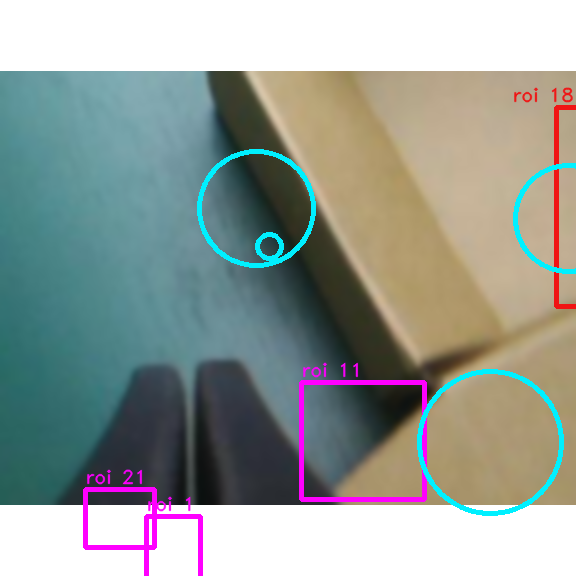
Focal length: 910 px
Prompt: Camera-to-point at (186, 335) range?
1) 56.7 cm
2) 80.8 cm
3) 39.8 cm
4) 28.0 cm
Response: 3)

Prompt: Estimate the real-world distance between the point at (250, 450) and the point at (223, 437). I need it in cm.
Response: 0.4 cm.

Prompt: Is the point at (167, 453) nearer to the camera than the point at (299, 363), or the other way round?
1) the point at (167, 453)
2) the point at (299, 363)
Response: 1)

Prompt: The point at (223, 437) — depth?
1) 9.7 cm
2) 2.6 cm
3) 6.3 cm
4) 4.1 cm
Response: 1)

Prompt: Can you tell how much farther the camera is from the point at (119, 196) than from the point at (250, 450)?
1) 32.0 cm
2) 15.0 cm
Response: 1)

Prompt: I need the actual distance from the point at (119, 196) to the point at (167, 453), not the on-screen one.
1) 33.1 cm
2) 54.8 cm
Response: 1)

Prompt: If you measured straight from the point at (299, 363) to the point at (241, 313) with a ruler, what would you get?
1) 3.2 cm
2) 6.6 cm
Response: 1)

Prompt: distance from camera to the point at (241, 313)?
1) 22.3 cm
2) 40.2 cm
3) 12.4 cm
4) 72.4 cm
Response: 2)

